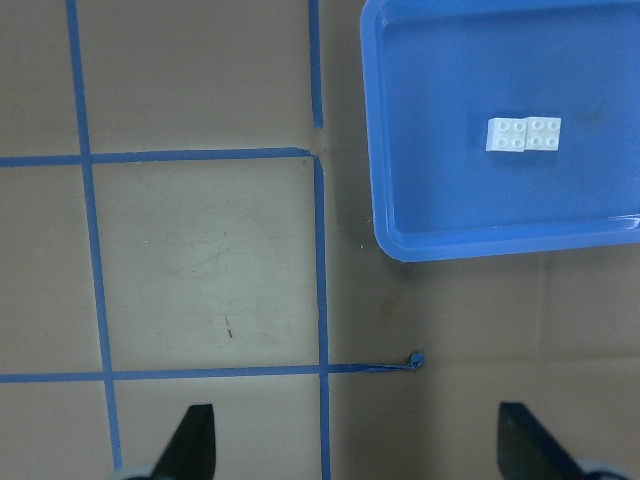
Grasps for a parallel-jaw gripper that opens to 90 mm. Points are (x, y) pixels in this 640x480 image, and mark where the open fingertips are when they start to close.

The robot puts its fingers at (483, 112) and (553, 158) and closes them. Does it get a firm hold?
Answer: Yes

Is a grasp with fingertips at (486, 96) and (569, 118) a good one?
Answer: No

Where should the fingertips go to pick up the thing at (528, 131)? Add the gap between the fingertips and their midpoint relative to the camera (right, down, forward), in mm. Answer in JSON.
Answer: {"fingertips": [[518, 162], [520, 109]], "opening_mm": 53, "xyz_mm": [202, -108, 475]}

